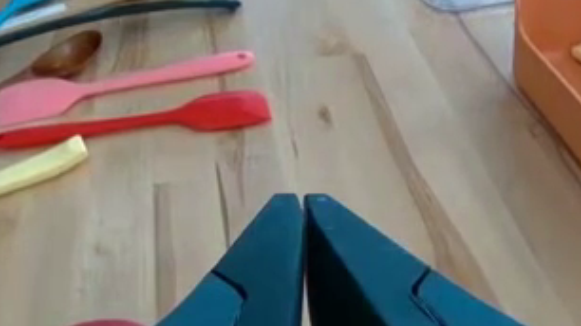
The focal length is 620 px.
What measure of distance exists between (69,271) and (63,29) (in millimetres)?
260

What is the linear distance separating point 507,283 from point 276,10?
0.313m

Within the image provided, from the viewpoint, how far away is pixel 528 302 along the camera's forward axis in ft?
1.152

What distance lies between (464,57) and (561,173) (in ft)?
0.428

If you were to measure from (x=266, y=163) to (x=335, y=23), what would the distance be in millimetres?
173

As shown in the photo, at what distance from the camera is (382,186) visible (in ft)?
1.343

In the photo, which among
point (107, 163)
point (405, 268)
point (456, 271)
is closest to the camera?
point (405, 268)

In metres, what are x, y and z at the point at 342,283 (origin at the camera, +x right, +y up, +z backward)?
(0.007, -0.015, -0.082)

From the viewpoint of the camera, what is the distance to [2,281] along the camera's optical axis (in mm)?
364

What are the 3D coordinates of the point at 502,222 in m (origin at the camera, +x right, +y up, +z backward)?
(0.128, -0.036, -0.388)

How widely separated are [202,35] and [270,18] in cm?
6.4

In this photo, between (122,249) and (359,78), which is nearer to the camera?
(122,249)

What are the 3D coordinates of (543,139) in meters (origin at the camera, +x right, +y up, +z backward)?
(0.174, 0.017, -0.435)

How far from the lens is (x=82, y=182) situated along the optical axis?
0.416m

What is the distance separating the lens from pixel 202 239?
383mm

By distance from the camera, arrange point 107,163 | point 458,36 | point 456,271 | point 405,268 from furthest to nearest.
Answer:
point 458,36, point 107,163, point 456,271, point 405,268

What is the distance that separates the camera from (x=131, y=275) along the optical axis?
0.367 metres

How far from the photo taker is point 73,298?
35.6 cm

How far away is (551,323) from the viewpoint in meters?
0.342

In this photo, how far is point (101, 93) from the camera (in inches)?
18.80

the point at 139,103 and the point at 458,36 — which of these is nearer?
the point at 139,103

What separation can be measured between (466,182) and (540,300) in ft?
0.291

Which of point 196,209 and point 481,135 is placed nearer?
point 196,209
